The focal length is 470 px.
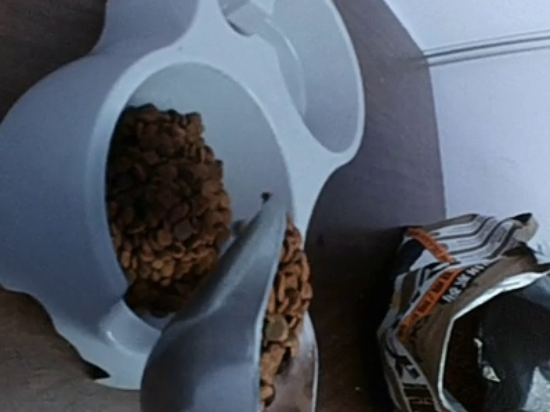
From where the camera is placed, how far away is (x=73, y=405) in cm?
17.0

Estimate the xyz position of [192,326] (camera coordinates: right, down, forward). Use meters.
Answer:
(-0.018, 0.026, 0.098)

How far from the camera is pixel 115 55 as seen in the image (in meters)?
0.170

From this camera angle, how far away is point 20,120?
0.512 ft

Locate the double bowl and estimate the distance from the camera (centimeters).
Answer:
(43, 158), 14.4 centimeters

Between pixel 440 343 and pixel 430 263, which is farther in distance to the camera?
pixel 430 263

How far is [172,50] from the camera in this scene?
0.579 feet

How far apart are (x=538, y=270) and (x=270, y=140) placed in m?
0.182

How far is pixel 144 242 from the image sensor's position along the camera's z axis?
7.80 inches

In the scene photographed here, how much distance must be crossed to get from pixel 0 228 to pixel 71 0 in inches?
4.56

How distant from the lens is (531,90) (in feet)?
2.702

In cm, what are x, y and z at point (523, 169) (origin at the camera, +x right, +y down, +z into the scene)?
(48.1, -8.3, 82.2)

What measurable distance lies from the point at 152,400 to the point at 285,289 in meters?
0.062

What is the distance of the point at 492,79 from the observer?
865mm

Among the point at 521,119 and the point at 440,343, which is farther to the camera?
the point at 521,119

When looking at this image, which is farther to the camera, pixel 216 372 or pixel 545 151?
pixel 545 151

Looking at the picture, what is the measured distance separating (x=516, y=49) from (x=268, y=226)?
0.914 metres

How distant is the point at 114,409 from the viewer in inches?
7.37

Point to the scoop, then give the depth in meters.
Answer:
(209,372), 0.088 meters
